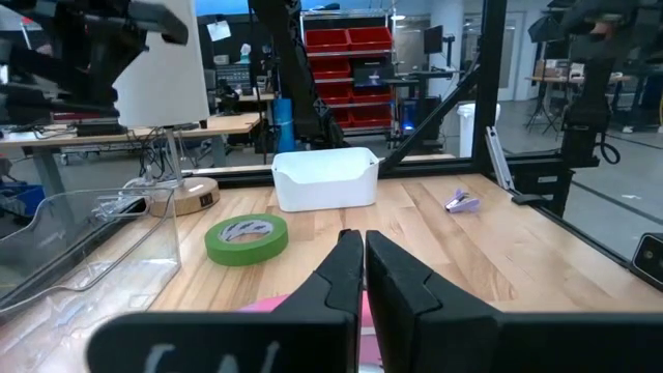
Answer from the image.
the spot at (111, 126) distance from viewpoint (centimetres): 206.7
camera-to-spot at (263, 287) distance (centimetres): 40.5
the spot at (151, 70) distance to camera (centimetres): 54.4
